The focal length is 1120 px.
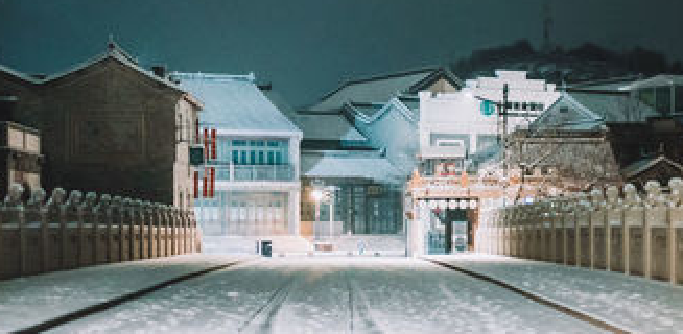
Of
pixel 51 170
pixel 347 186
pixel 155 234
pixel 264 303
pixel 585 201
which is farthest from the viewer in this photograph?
pixel 347 186

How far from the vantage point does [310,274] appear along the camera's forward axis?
28.2 meters

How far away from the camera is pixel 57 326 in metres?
13.7

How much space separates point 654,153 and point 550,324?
163 ft

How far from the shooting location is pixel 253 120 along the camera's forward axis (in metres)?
67.5

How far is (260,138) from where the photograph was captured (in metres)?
66.6

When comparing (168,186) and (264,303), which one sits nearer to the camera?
(264,303)

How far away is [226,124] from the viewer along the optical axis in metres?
66.6

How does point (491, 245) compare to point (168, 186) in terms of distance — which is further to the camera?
point (168, 186)

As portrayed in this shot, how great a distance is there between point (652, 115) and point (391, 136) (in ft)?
54.4

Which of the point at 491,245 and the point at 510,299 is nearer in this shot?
the point at 510,299

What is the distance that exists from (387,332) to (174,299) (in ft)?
20.7

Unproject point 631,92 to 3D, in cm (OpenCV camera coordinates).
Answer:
(1763, -451, 6838)

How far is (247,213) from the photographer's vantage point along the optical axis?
64396mm

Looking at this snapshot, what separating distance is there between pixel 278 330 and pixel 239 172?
51.9 meters

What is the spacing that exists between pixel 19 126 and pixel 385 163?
1020 inches

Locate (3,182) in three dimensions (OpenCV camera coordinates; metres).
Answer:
(-14.25, 0.66, 47.25)

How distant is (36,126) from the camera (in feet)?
182

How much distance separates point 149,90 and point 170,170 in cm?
425

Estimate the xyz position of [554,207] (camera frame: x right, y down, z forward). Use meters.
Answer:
(6.29, 1.20, 33.32)

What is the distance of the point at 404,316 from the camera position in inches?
594

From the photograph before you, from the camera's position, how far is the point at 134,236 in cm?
3691

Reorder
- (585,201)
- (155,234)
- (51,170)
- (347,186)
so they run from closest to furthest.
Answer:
(585,201), (155,234), (51,170), (347,186)
